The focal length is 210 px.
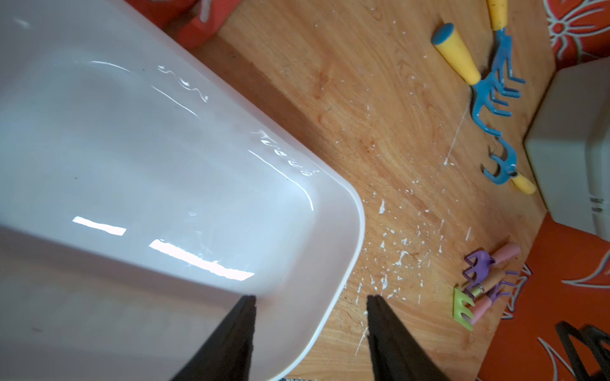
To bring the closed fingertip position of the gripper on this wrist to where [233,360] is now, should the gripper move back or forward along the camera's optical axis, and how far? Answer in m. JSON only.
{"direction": "back", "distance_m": 0.018}

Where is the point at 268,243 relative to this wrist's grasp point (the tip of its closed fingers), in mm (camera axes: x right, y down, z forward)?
(-39, 5, 116)

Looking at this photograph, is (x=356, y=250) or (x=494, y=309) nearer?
(x=356, y=250)

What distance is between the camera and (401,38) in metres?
0.245

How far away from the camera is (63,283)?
0.145 metres

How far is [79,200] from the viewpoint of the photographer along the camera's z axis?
0.463 ft

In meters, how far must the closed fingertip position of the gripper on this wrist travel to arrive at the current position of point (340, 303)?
0.208

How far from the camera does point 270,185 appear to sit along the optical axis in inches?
7.95

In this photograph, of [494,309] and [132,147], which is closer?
[132,147]

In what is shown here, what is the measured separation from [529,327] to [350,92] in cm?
83.2

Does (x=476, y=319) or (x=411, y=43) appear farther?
(x=476, y=319)

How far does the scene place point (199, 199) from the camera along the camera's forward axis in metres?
0.176

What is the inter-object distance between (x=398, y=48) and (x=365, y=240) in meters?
0.218

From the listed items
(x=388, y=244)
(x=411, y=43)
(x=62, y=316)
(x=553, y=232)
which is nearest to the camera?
(x=62, y=316)

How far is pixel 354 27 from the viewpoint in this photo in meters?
0.214

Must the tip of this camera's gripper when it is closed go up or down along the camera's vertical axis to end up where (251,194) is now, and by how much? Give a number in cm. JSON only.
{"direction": "up", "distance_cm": 4.2}

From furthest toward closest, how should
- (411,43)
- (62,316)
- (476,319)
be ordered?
(476,319)
(411,43)
(62,316)

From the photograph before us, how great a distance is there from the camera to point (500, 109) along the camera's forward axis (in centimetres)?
37.8

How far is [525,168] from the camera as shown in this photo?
1.578ft

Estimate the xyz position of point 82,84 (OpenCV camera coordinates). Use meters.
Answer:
(-0.140, -0.058, 0.132)

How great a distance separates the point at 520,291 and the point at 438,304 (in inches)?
18.28

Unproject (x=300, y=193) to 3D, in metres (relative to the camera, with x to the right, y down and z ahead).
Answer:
(-0.008, 0.009, 0.218)

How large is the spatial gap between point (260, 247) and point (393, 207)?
0.603ft

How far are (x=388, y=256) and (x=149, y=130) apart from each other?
0.999 feet

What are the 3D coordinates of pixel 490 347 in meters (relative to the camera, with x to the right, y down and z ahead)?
(0.548, 0.460, 0.641)

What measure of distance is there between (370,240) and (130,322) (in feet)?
0.825

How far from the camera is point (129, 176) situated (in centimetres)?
15.1
